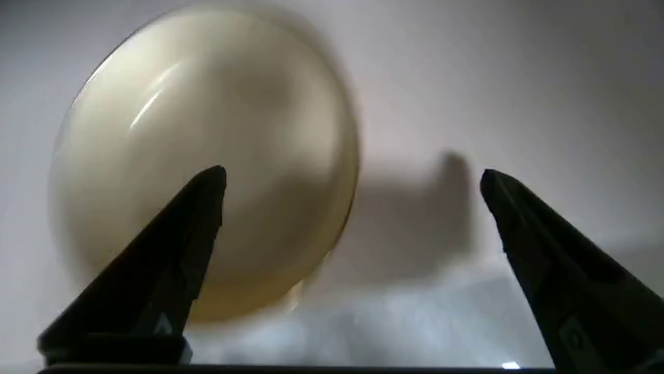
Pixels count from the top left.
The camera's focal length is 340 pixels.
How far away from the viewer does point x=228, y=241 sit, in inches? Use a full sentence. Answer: From where the picture was taken, point x=228, y=241 is about 6.6 in away.
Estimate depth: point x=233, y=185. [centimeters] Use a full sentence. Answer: The estimated depth of point x=233, y=185 from the camera is 17.1 cm.
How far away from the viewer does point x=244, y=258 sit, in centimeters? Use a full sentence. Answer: The range from the camera to point x=244, y=258 is 16.4 cm.
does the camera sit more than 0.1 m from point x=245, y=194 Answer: yes
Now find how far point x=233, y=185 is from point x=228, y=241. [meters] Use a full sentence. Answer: The straight-line distance between point x=228, y=241 and point x=233, y=185 is 0.028 m.
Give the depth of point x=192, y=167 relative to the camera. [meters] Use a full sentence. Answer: The depth of point x=192, y=167 is 0.178 m.
